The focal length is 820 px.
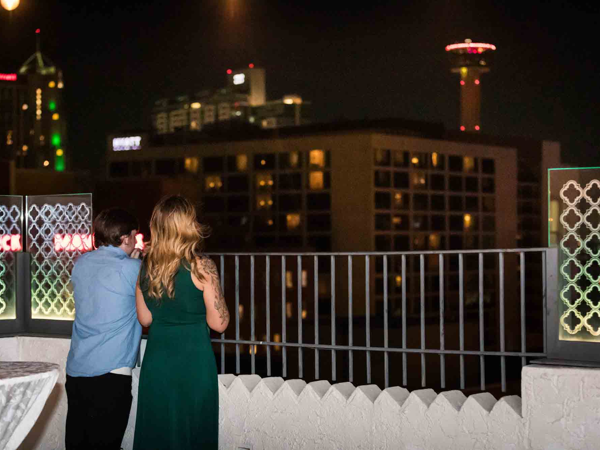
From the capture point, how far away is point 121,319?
12.2 feet

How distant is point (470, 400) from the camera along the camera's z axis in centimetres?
424

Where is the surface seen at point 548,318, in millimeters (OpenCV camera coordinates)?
(1279, 480, 4199)

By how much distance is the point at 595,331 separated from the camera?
4061 millimetres

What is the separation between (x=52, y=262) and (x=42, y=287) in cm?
21

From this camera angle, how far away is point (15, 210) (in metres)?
5.95

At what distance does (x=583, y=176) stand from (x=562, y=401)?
1125mm

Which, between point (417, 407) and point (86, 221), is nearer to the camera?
point (417, 407)

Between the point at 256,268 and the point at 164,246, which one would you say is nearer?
the point at 164,246

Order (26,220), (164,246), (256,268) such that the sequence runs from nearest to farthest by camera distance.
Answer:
1. (164,246)
2. (26,220)
3. (256,268)

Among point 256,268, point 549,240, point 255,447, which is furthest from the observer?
point 256,268

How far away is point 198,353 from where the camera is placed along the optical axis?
338 cm

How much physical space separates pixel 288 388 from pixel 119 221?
1.73m

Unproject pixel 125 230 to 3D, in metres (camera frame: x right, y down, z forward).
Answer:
(-0.78, 0.02, 3.65)

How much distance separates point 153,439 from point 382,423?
1543 mm

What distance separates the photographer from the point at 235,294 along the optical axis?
5.01 m

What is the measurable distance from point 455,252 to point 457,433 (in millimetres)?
1023

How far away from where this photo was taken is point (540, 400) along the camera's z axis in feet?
13.1

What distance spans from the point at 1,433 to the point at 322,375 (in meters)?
77.6

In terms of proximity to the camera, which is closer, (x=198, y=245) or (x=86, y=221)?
(x=198, y=245)

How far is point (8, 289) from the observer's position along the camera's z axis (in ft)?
19.3

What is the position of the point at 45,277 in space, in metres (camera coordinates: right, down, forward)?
(-1.82, 0.37, 5.86)

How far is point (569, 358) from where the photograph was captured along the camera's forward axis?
13.4 feet
